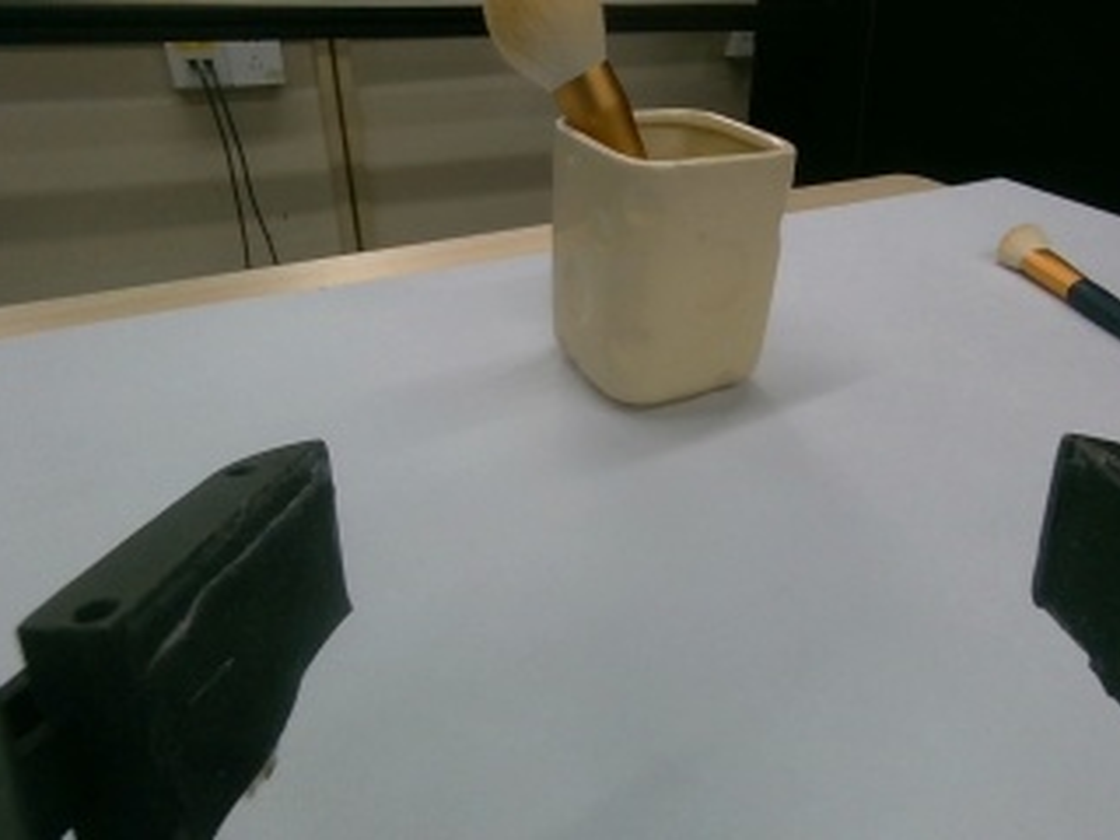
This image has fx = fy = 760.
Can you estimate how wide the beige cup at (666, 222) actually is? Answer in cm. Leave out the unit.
9.4

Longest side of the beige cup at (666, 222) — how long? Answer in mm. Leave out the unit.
133

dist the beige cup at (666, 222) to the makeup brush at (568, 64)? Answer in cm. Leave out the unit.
7.5

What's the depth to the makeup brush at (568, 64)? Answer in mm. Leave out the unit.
293

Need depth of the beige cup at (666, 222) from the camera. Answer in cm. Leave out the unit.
28.3

